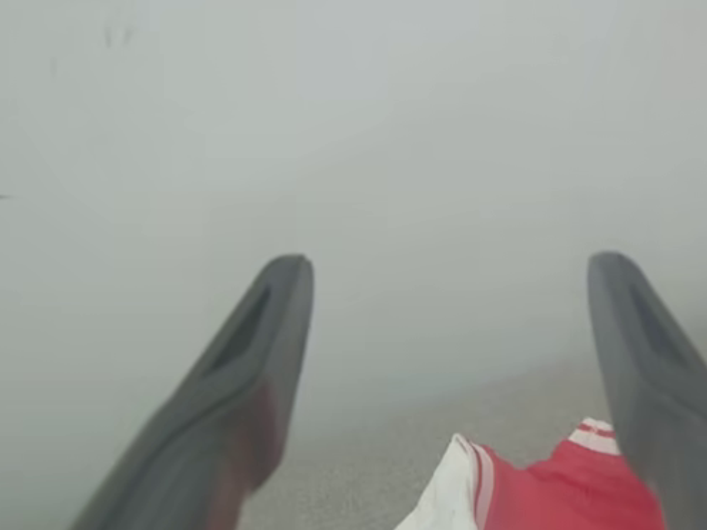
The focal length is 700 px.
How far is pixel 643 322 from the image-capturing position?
0.084 meters

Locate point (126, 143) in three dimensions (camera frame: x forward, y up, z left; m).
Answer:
(0.510, 0.085, 0.156)

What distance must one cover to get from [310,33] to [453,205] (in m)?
0.174

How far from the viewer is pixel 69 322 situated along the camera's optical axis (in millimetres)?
551

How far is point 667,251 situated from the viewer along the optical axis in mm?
610

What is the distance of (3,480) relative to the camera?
0.591 metres

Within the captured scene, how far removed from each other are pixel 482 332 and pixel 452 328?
0.095 ft

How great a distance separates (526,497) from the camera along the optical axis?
0.342m

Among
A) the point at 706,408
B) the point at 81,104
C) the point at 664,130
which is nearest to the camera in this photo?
the point at 706,408

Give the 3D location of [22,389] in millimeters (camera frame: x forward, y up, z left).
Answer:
(566, -92, 243)

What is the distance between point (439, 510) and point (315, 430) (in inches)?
12.09

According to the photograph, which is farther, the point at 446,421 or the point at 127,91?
the point at 127,91

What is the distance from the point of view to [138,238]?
53.6 cm

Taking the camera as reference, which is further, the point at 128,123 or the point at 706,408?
the point at 128,123

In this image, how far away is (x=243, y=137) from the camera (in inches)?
20.45

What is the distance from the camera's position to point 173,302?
1.827 feet

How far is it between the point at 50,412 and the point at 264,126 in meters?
0.273

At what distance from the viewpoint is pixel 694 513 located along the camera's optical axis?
0.208 feet

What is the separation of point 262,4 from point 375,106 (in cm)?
10.5

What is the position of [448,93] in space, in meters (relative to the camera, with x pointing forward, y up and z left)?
(0.528, 0.133, -0.071)

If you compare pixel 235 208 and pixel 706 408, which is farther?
pixel 235 208

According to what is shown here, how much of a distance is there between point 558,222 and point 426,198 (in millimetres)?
121

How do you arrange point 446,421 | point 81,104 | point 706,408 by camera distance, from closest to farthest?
1. point 706,408
2. point 446,421
3. point 81,104
